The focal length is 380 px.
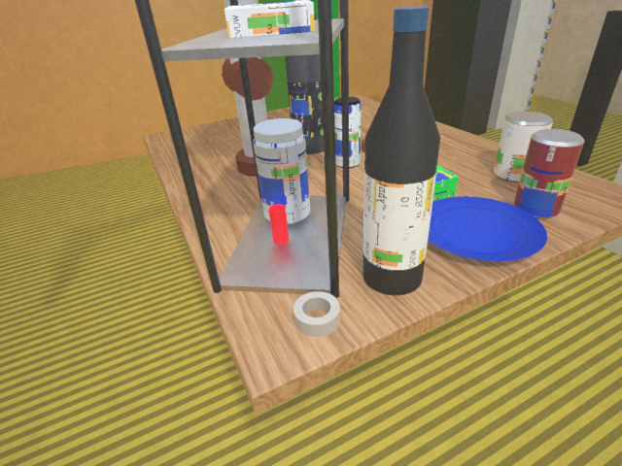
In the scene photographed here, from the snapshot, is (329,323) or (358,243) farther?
(358,243)

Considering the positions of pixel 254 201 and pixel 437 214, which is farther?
pixel 254 201

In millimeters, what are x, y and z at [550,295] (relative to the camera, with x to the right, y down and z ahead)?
(824, 216, 1302)

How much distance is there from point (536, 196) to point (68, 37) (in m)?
2.694

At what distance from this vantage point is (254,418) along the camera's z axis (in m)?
0.994

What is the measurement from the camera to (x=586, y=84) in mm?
1975

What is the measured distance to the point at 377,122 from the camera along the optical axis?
1.224 ft

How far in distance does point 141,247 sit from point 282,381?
1536 millimetres

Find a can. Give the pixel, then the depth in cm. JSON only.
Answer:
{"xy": [547, 172], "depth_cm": 54.1}

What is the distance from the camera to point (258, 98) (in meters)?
0.707

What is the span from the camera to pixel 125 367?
115.9 centimetres

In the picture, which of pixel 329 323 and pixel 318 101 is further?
pixel 318 101

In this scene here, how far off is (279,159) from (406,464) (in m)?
0.775

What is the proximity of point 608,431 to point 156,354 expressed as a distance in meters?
1.239

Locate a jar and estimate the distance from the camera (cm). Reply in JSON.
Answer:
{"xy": [283, 167], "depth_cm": 54.0}

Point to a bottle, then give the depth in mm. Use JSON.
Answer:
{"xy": [400, 166], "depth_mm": 370}

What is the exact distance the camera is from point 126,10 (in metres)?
2.285

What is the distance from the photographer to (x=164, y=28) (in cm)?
239.7

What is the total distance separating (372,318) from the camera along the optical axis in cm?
43.2

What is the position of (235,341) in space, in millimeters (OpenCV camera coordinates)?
(-83, 119, 417)
